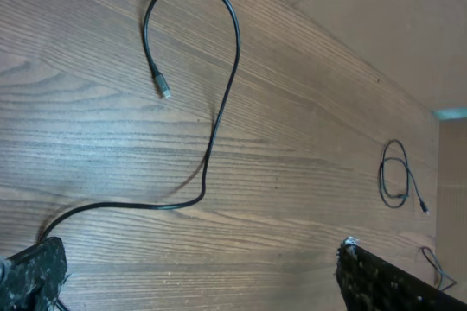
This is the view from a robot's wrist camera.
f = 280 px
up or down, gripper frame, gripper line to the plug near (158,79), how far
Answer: That's 0.6cm up, gripper frame.
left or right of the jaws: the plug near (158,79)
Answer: Easy: left.
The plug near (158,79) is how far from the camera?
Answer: 34.1cm from the camera.
